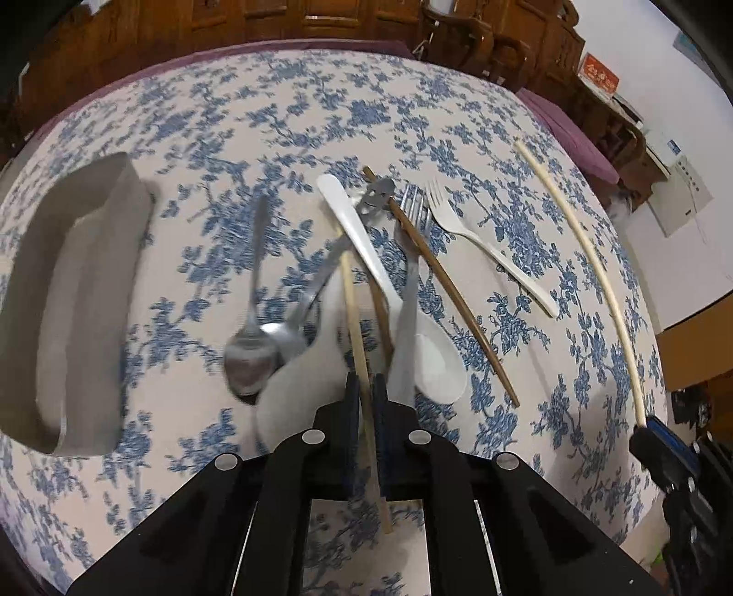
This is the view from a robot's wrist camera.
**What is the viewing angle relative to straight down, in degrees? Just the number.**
26

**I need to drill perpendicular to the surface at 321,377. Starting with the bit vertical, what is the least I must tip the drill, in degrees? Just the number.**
6

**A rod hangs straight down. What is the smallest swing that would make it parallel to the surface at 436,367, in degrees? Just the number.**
89

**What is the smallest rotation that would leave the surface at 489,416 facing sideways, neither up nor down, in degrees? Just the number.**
90

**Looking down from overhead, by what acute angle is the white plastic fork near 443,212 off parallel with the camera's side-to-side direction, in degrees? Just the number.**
49

